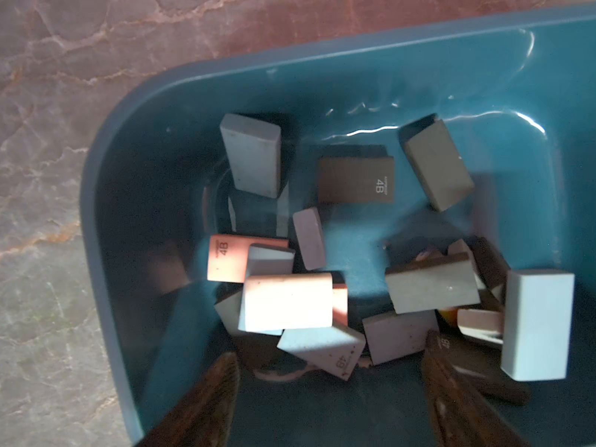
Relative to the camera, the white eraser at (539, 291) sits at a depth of 0.107 m.
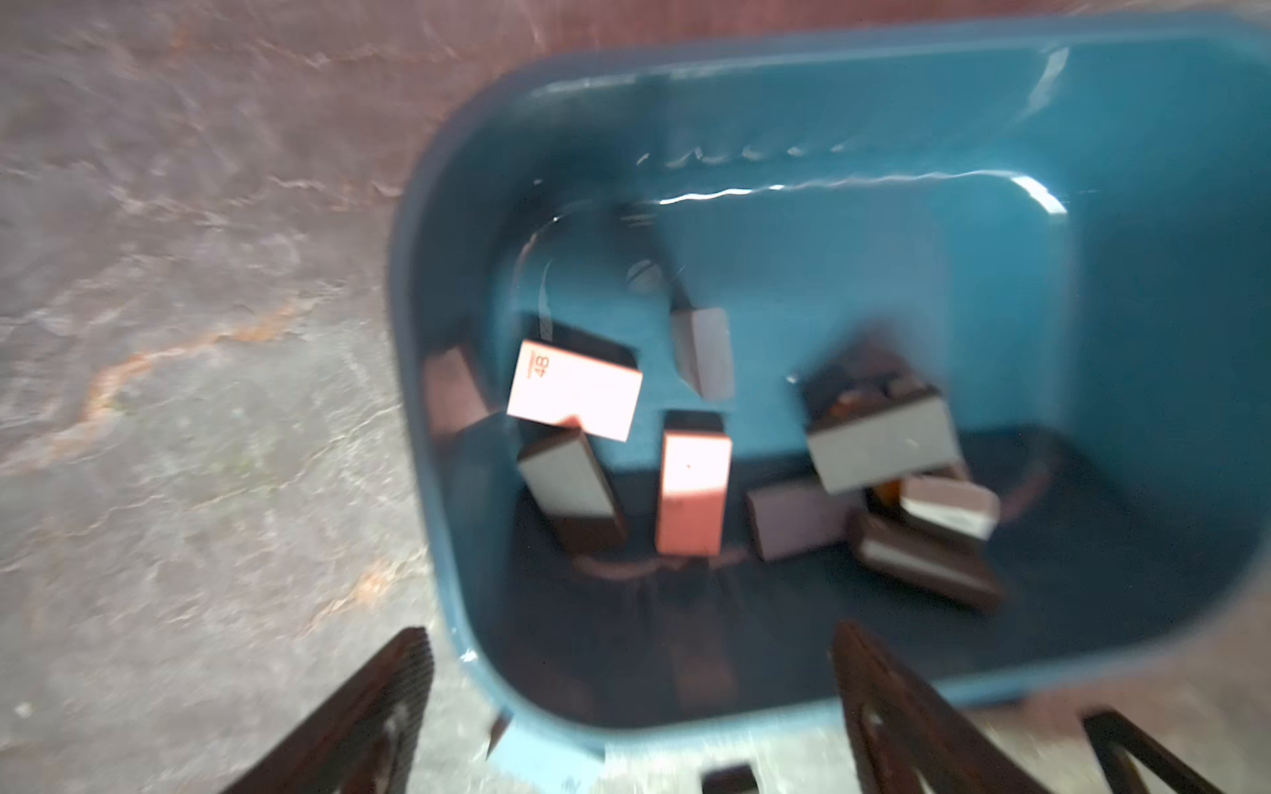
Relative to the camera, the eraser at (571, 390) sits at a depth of 0.158 m.
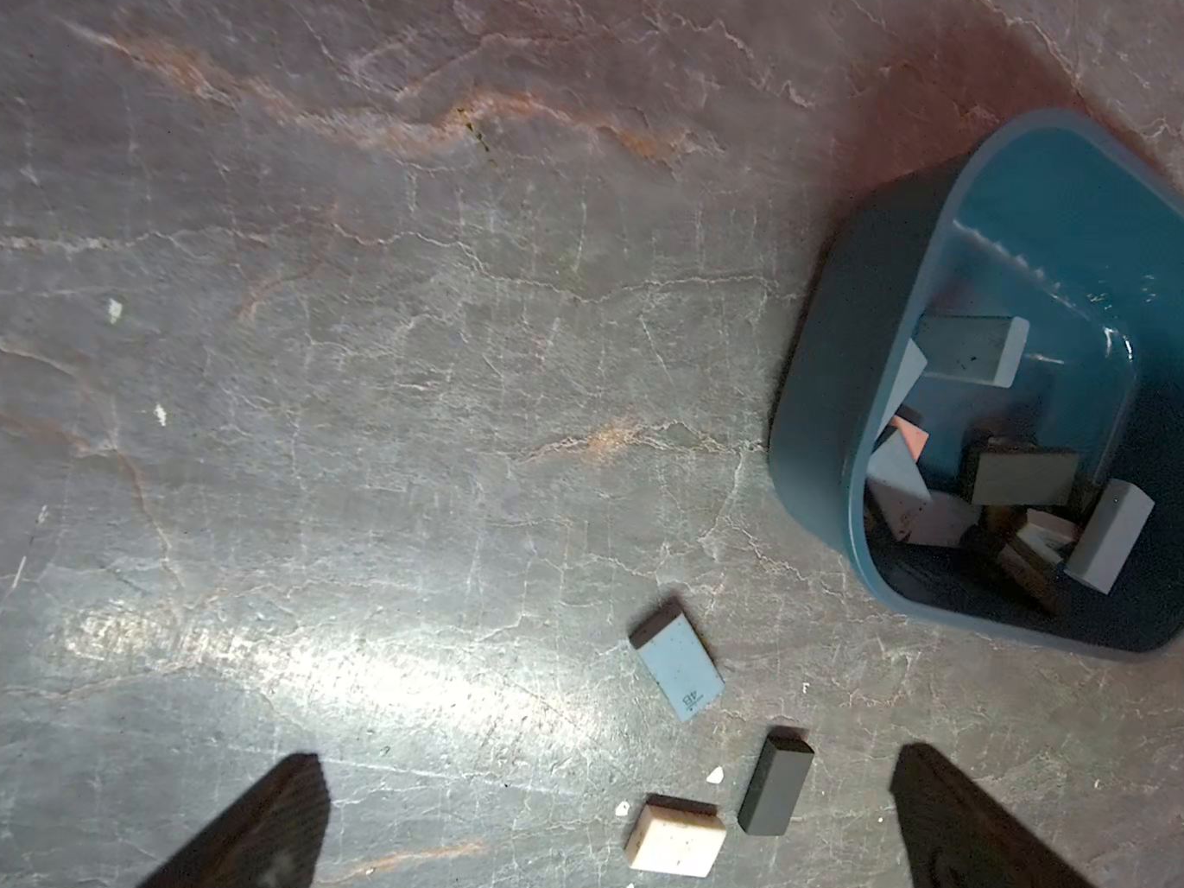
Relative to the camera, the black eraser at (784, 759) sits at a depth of 0.282 m.
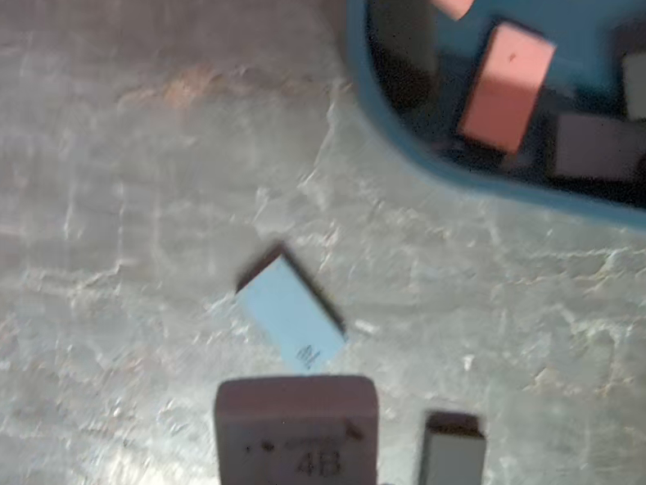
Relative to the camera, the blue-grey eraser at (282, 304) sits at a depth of 0.224 m.
